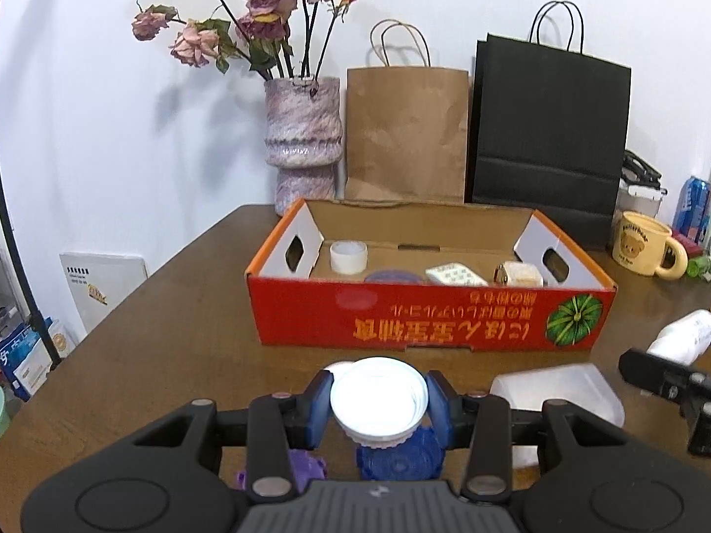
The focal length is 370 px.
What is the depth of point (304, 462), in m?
0.191
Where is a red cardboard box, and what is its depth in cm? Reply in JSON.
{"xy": [431, 320], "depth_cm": 29.6}
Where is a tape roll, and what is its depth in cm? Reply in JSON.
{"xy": [348, 257], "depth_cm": 42.0}
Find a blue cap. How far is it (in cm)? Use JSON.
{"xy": [399, 458], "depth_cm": 20.2}
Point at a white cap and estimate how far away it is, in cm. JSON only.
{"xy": [378, 399], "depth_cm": 13.4}
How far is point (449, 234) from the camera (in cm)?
49.2
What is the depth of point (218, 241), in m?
0.513
